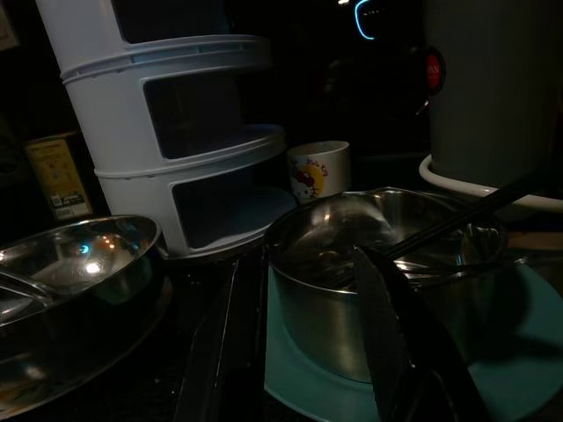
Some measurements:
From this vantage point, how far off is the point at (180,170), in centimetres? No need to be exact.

about 35 centimetres

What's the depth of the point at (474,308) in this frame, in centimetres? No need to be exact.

about 19 centimetres

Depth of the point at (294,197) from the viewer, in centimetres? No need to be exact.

about 50 centimetres

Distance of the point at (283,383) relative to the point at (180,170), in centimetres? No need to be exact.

about 23 centimetres

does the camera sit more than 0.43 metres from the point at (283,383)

no

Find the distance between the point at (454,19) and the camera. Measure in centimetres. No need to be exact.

about 32 centimetres

